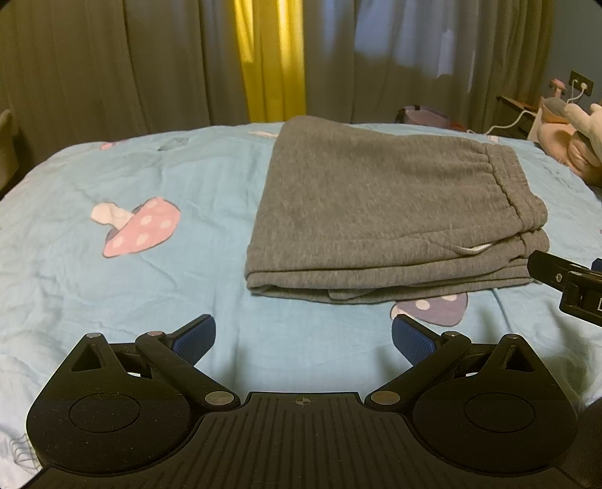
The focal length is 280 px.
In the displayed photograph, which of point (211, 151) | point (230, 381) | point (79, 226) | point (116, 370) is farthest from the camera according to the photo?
point (211, 151)

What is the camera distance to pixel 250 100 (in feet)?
3.397

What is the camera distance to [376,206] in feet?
0.903

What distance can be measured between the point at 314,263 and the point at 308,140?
0.167 meters

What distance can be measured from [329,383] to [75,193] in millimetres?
452

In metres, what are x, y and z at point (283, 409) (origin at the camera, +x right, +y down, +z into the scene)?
(-0.003, 0.036, 0.056)

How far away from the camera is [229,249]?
0.880 feet

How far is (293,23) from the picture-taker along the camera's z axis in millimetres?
789

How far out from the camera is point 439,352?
0.076 metres

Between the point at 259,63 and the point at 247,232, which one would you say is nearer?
the point at 247,232

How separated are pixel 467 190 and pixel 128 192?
0.428 meters

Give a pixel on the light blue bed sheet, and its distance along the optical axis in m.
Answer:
[151, 286], 0.237 m

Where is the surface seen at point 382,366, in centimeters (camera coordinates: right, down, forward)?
(6.3, 8.8, 19.5)

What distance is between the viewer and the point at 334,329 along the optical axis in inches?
8.55

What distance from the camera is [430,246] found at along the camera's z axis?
217 millimetres

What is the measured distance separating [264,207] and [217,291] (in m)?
0.093

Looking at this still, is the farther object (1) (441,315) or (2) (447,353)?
(1) (441,315)

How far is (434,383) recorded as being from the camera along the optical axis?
2.51 inches
